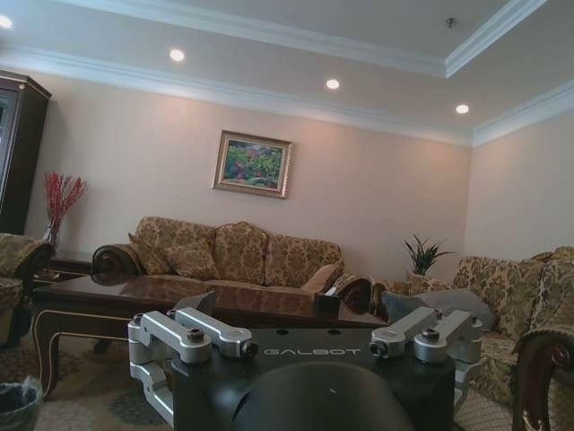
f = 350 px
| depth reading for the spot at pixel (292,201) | 3.86 metres |
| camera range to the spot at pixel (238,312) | 1.66 metres |
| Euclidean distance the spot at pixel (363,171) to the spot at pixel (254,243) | 1.52 metres |
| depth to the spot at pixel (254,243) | 3.49 metres |
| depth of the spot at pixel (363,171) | 3.99 metres |
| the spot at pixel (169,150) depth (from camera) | 3.72 metres |
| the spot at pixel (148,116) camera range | 3.71 metres |
